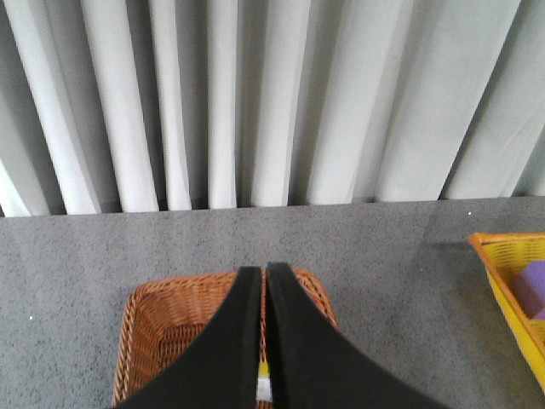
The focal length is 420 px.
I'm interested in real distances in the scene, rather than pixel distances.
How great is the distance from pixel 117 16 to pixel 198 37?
0.106m

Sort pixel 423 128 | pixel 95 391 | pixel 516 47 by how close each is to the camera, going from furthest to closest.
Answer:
pixel 423 128
pixel 516 47
pixel 95 391

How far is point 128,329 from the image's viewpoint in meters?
0.479

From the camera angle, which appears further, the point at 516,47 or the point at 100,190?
the point at 100,190

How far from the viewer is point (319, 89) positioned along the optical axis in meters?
0.635

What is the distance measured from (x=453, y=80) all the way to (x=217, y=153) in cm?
38.0

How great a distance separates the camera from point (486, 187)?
0.774 metres

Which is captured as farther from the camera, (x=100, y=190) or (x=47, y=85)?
(x=100, y=190)

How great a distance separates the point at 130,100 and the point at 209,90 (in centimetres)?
11.2

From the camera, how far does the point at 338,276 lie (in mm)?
645

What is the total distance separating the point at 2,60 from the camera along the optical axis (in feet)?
1.856

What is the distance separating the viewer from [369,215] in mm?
762

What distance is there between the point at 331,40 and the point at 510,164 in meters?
0.413

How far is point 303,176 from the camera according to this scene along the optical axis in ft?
2.443

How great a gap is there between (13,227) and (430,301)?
660 millimetres

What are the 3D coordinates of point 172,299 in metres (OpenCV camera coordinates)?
(-0.128, 0.145, 0.534)

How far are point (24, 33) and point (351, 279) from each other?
21.89 inches

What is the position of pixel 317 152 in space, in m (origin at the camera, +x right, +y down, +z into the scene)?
(0.074, -0.056, 0.698)

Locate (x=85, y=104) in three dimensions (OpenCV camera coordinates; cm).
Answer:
(-28.0, -12.2, 62.9)

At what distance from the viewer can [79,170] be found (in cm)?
65.6

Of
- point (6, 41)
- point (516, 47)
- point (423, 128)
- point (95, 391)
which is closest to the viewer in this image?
point (95, 391)

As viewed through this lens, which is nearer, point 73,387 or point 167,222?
point 73,387

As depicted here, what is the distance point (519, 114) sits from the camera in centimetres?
67.4
